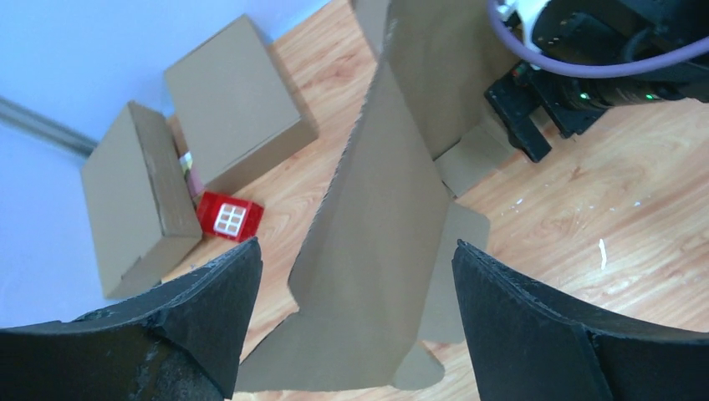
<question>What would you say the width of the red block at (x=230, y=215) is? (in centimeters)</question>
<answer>Around 6.3 cm across.</answer>
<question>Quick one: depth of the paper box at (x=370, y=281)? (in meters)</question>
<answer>The depth is 0.294 m.</answer>
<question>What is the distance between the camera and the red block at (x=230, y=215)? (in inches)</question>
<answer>About 21.8 in from the camera.</answer>
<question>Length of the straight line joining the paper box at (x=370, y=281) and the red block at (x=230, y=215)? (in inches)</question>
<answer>Best guess: 13.3 in.</answer>
